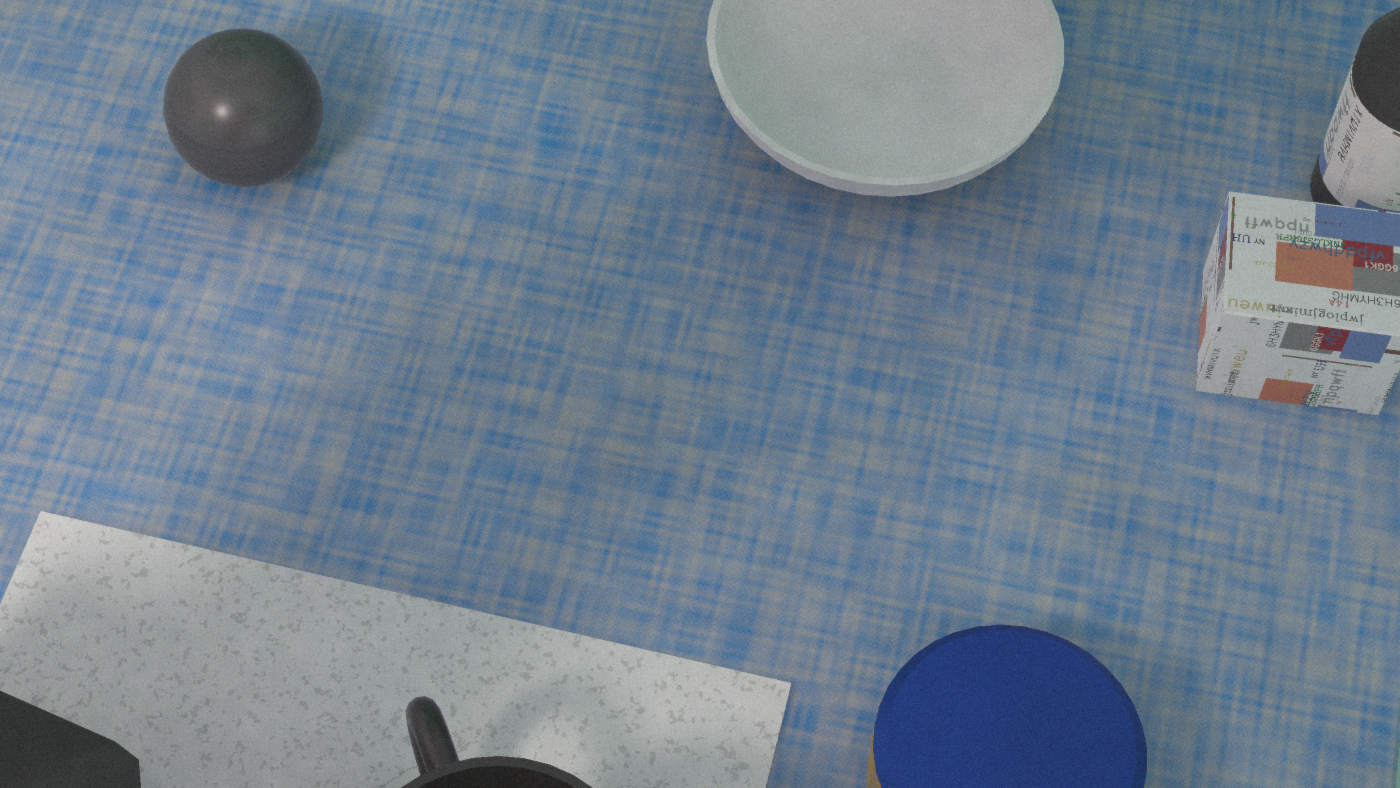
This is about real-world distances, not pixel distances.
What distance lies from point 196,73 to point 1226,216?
361mm

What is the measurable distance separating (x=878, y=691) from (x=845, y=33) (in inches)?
10.71

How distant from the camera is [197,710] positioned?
32.46 inches

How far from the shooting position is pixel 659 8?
3.223ft

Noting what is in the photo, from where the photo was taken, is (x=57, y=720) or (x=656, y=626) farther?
(x=656, y=626)

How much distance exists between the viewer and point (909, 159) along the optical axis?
94.2cm

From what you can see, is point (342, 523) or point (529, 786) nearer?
point (529, 786)

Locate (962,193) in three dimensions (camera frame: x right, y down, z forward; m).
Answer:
(0.097, -0.074, 0.939)

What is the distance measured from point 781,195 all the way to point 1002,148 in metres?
0.085

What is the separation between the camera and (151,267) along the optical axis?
91.6cm

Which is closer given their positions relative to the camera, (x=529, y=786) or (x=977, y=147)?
(x=529, y=786)

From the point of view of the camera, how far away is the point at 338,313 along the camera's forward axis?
907mm

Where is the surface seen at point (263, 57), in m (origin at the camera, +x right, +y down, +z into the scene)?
(-0.153, -0.118, 0.897)

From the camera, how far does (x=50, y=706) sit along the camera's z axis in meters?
0.824

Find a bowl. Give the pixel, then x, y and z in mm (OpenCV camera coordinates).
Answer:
(887,85), at (70, -116, 960)

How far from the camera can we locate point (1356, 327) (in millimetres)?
850

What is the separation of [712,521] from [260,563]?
15.2 centimetres

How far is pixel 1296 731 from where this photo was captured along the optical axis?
0.830 m
